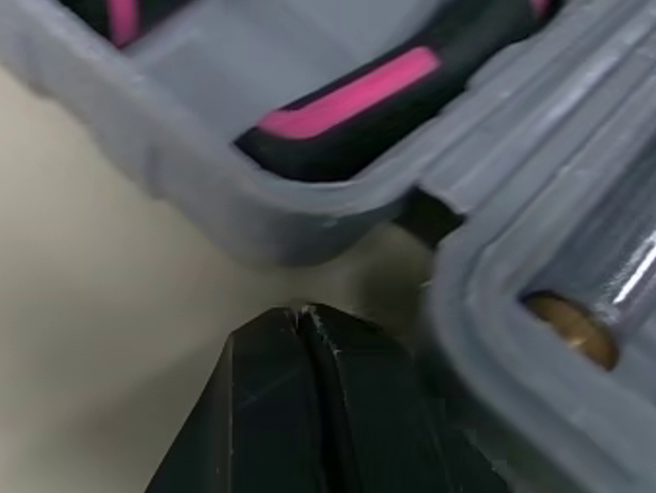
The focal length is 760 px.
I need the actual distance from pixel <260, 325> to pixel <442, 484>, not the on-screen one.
3.2 cm.

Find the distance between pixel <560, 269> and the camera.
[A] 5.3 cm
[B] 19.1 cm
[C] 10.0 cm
[C]

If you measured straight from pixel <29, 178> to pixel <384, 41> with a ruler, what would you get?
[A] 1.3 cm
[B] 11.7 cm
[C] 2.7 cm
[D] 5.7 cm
[D]

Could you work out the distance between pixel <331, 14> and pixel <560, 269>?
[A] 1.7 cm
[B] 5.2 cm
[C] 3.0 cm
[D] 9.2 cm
[B]

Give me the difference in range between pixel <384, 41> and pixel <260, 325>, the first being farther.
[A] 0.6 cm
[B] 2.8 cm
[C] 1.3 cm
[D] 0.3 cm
[B]

